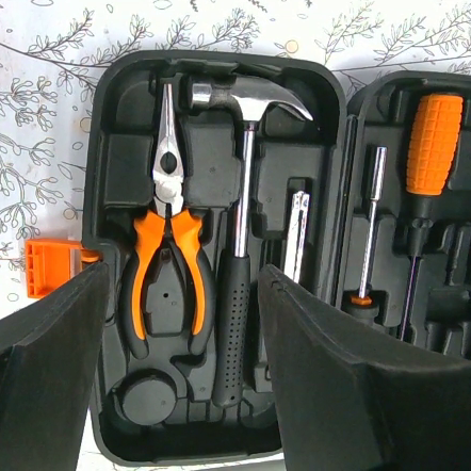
Of the pliers located at (187, 234) and the fat orange-handled screwdriver located at (436, 142), the manipulator's fingertips sit nearer to the pliers.
Relative to my fingers, the thin shaft located at (371, 227) is on my right.
The remaining forward travel before the fingers are even with the hammer located at (237, 279) is 5.4 cm.
For the fingers to line up with the hammer located at (237, 279), the hand should shift 3.1 cm right.
The thin shaft located at (371, 227) lies ahead of the gripper tips, along the gripper axis, by 8.4 cm.
